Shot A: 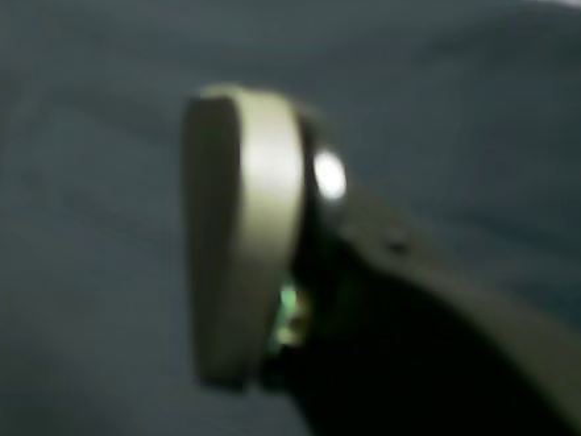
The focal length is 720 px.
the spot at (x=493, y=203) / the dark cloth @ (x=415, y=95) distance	4.6 cm
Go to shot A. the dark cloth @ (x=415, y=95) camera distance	28.0 cm
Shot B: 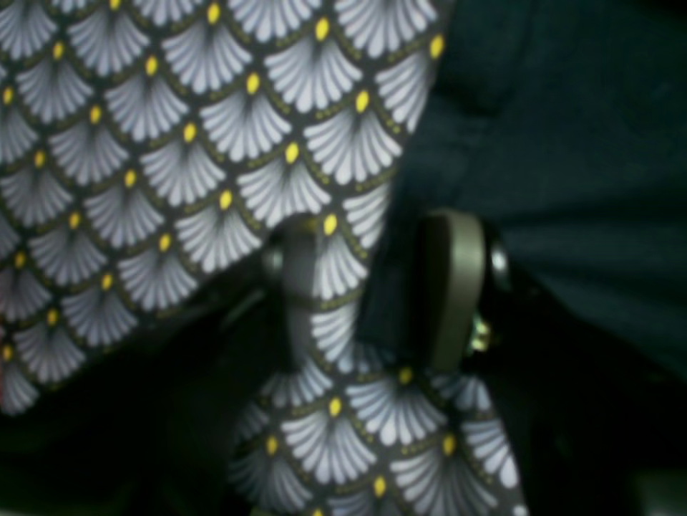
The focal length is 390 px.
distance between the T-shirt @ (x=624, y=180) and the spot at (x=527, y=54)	4.4 cm
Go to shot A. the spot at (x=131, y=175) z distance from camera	23.8 cm
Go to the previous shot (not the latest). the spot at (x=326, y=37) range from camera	27.9 cm
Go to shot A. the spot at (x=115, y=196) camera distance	23.4 cm
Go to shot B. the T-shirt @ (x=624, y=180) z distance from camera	10.2 cm
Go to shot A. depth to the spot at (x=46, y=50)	23.9 cm
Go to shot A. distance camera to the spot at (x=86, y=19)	24.8 cm
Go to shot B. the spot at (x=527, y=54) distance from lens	10.6 cm
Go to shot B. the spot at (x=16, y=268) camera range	16.2 cm
